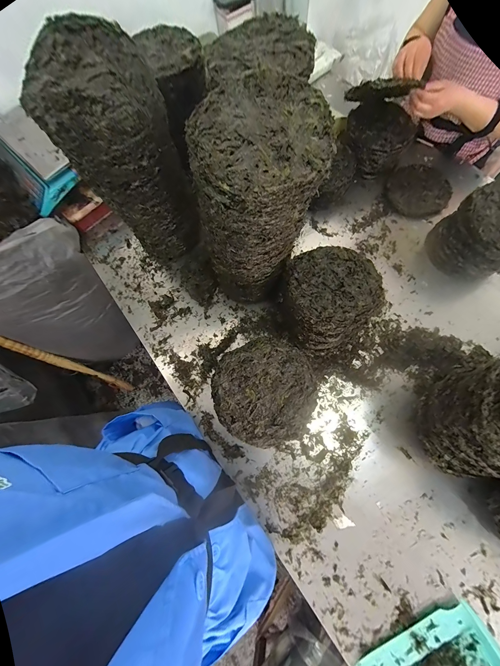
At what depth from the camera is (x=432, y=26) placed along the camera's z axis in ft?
2.44

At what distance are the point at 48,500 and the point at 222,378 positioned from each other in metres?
0.31

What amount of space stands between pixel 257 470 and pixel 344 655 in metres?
0.39

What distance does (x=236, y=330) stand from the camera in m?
0.70

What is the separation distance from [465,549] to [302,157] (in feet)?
2.72

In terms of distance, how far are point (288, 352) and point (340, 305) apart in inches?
5.55

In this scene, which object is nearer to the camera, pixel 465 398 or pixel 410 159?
pixel 465 398

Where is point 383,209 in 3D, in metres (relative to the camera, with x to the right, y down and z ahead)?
(0.428, -0.391, 0.793)

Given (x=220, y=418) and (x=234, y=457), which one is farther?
(x=234, y=457)

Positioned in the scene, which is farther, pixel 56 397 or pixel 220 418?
pixel 56 397

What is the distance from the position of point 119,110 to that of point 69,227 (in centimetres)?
52.0

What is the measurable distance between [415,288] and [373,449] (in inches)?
18.05

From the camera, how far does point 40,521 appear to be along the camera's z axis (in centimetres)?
16.2

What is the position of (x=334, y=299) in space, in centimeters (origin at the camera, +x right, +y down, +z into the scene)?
(17.3, -6.7, 50.3)

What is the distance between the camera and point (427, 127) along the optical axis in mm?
830

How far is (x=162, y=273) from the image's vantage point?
2.561ft

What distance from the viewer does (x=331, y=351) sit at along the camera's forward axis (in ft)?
2.14

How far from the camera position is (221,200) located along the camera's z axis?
0.38 metres

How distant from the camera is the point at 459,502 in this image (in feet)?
1.78

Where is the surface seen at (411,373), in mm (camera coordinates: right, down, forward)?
(419, 108, 631)

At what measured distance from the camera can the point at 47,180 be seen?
28.71 inches

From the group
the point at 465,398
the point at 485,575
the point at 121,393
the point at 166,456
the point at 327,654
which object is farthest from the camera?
the point at 121,393

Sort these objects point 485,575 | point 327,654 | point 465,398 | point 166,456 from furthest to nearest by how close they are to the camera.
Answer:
point 327,654
point 485,575
point 465,398
point 166,456
